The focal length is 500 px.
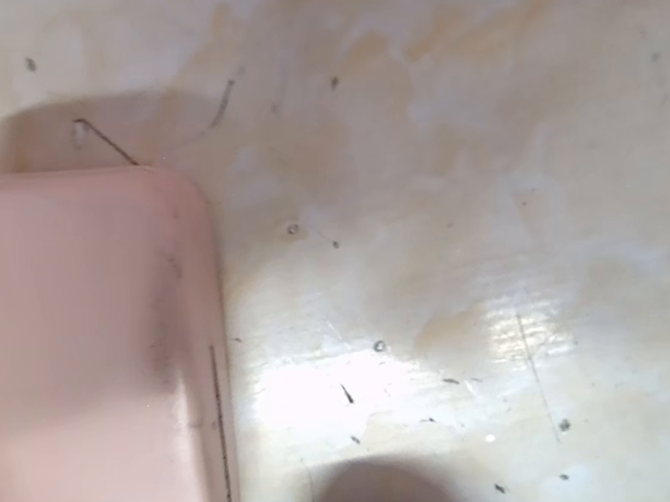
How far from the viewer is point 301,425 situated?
149mm

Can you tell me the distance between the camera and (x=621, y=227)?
0.431ft

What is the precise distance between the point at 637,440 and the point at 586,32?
0.10 meters

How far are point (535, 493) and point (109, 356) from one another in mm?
126

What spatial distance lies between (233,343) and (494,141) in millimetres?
87

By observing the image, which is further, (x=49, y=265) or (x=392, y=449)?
(x=392, y=449)

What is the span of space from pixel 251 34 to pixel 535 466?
0.14 m

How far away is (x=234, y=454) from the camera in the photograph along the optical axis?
0.488ft

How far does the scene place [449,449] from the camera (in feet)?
0.48

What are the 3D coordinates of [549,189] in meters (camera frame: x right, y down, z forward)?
(0.052, -0.013, 0.131)

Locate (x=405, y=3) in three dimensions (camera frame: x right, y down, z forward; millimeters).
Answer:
(16, -54, 125)

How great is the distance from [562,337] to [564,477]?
4.0 centimetres

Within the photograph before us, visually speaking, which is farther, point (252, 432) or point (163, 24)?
point (252, 432)

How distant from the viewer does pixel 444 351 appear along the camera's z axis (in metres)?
0.14

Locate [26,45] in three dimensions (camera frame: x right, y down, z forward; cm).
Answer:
(-8.5, -5.2, 13.2)

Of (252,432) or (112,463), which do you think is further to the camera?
(252,432)

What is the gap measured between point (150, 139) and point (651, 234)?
0.13 m

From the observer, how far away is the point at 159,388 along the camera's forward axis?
0.12 m

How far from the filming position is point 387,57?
0.418ft

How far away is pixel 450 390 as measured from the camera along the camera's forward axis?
143 millimetres

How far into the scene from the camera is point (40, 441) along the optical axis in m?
0.12
